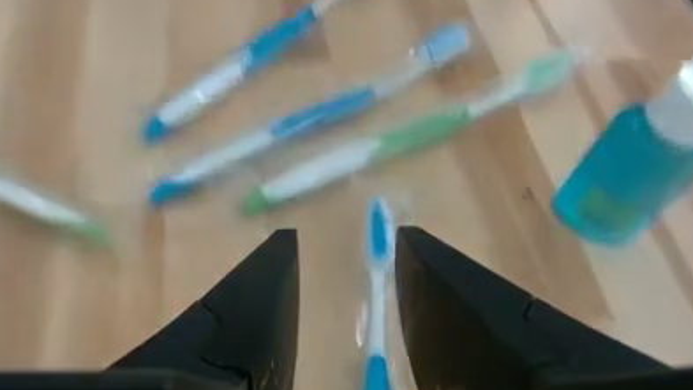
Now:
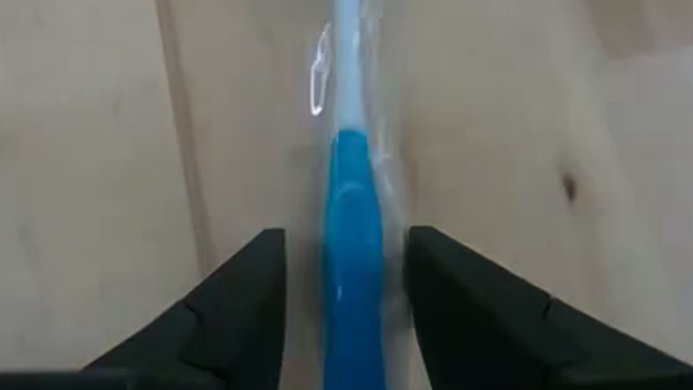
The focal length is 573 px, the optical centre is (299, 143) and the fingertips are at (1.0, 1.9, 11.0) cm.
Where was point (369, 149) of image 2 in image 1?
[387, 368]
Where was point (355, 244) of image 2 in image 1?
out of view
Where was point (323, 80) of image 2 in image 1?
[364, 328]
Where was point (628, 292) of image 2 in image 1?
out of view
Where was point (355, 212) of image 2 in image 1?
out of view
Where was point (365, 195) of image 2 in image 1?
out of view
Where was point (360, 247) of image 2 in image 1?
out of view
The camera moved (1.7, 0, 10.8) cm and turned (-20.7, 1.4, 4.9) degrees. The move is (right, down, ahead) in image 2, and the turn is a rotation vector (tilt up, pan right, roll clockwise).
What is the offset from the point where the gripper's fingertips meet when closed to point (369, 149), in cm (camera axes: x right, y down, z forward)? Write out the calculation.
In image 1: (387, 368)
Lens distortion: small
With the camera's turn undone = (387, 368) rotated by (20.7, -1.4, -4.9) degrees = (376, 143)
Disparity in x = 376 - 369 = 7 px, too small to triangulate
Depth ~ 11.8 cm
Right of the camera = (x - centre x) * depth / focal length = (369 - 299) * 11.8 / 573 = 1.4 cm
Down from the camera = (y - centre y) * depth / focal length = (149 - 143) * 11.8 / 573 = 0.1 cm
From the fingertips = (right, down, depth) - fingertips = (1.4, 0.1, 11.8) - (1.0, 1.9, 11.0) = (0.4, -1.8, 0.8) cm
Between the fingers? maybe
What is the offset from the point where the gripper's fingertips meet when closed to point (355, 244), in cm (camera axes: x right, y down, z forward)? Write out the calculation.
In image 1: out of view, so can't triangulate
Depth ~ 10.7 cm
Right of the camera = (x - centre x) * depth / focal length = (355 - 299) * 10.7 / 573 = 1.0 cm
Down from the camera = (y - centre y) * depth / focal length = (244 - 143) * 10.7 / 573 = 1.9 cm
From the fingertips = (right, down, depth) - fingertips = (1.0, 1.9, 10.7) - (1.0, 1.9, 11.0) = (0.0, 0.0, -0.3) cm
Between the fingers? yes
